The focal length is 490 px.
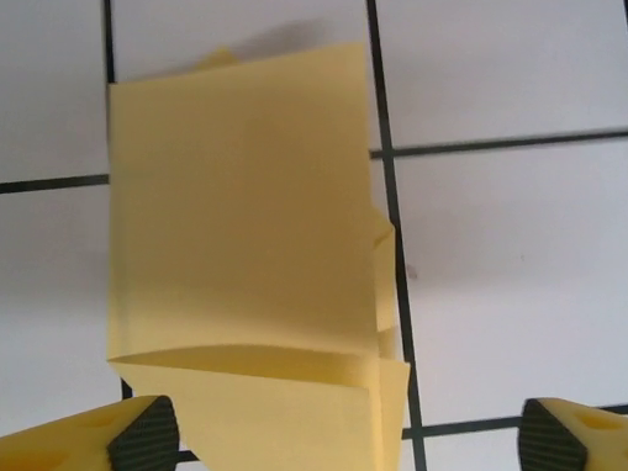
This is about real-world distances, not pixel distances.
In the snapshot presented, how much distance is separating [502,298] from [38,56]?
193mm

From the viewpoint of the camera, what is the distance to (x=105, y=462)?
0.071 meters

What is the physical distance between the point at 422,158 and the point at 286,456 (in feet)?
0.377

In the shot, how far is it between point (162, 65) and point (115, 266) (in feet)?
0.249

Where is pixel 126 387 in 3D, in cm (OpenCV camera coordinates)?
(-6.5, 5.3, 17.3)

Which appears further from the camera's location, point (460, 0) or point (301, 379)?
point (460, 0)

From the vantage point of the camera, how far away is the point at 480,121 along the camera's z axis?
17.8 centimetres

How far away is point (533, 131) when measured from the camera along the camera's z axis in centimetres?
17.7

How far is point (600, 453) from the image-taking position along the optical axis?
0.066 metres

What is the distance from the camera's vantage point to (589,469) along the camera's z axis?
2.61 inches

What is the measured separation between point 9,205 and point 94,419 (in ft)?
0.429

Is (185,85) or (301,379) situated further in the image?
(185,85)

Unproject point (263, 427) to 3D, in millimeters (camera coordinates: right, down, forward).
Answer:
(-17, 65, 165)

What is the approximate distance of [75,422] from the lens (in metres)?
0.080

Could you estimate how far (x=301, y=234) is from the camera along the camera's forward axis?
0.166 metres

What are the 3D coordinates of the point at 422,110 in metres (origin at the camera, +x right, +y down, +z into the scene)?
(0.040, -0.046, 0.180)

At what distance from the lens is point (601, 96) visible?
178 millimetres

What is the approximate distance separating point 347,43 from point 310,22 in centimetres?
1.6

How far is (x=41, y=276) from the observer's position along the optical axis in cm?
17.8

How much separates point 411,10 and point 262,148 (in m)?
0.079
